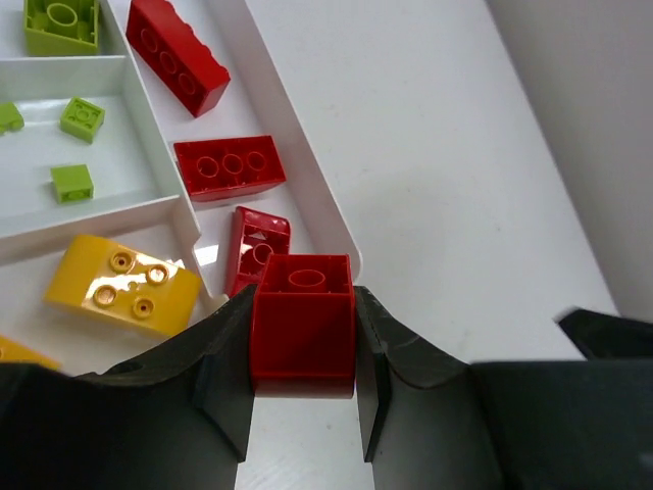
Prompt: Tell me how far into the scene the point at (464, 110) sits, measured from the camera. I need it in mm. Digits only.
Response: 436

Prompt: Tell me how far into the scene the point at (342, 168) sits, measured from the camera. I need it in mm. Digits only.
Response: 317

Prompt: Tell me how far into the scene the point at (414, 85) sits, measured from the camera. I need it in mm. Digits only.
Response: 397

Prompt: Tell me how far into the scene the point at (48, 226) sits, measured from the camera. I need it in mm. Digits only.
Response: 172

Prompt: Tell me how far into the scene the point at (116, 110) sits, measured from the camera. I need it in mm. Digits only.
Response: 229

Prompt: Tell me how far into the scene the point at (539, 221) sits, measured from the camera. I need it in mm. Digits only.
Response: 463

